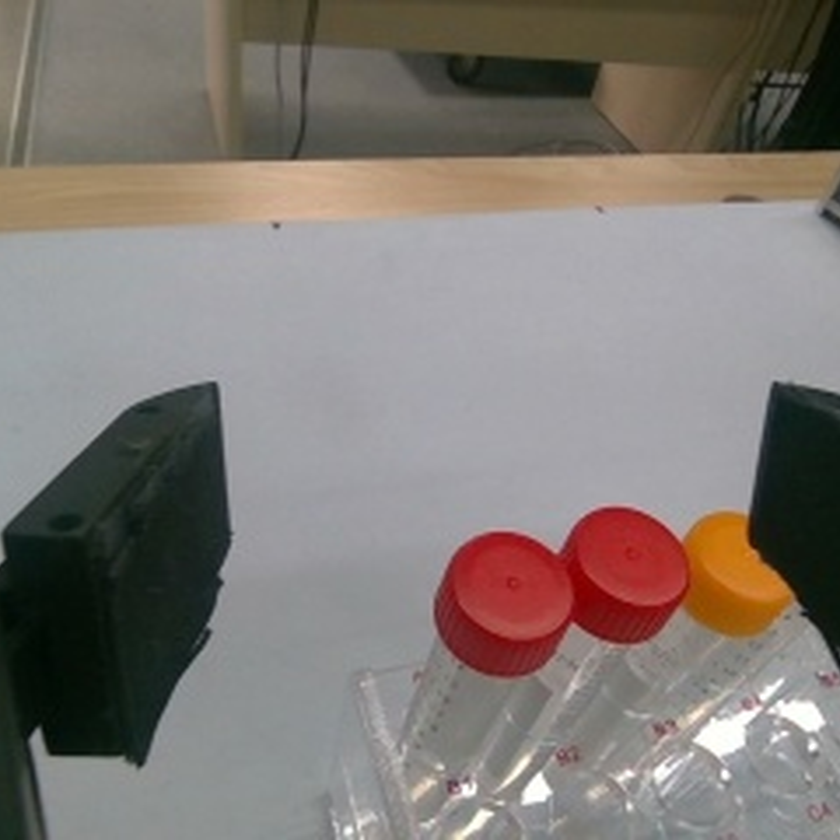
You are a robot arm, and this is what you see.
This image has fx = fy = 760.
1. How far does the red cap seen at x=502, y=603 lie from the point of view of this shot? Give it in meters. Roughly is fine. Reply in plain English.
From the viewpoint of this photo, the red cap seen at x=502, y=603 is 0.12 m away.
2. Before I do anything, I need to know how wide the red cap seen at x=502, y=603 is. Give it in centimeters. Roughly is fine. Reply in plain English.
The breadth of the red cap seen at x=502, y=603 is about 2 cm.
